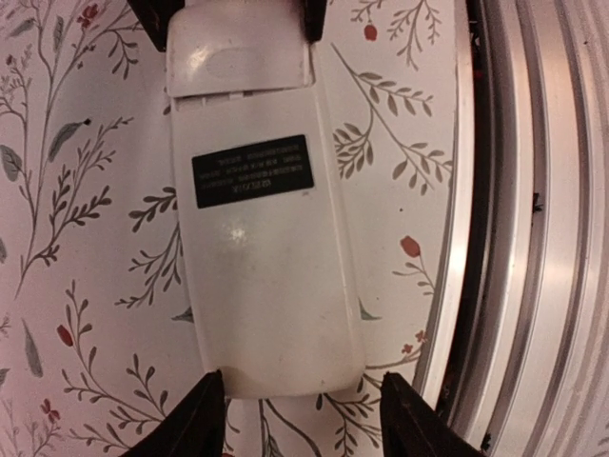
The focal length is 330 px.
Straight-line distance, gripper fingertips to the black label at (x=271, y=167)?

6.9 centimeters.

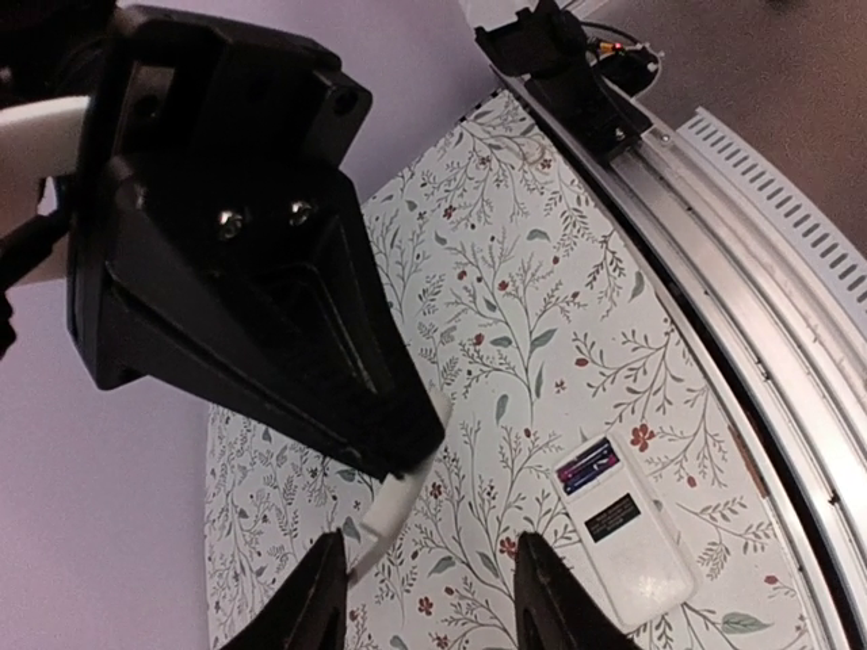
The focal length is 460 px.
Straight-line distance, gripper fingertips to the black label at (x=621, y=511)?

22.5 centimeters.

